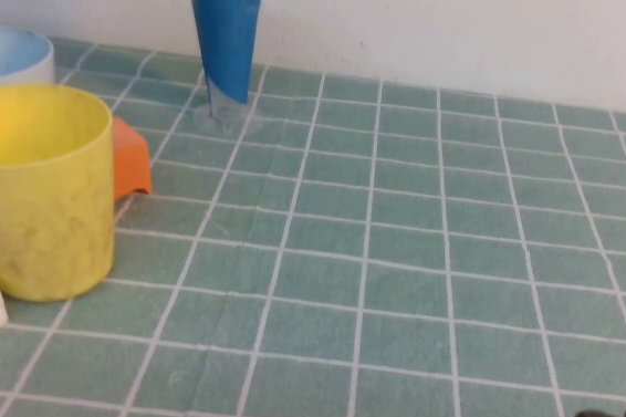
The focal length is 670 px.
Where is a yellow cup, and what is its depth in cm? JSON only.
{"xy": [55, 127], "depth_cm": 34.5}
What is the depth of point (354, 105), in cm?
53.1
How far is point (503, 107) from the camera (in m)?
0.554
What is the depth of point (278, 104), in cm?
51.8
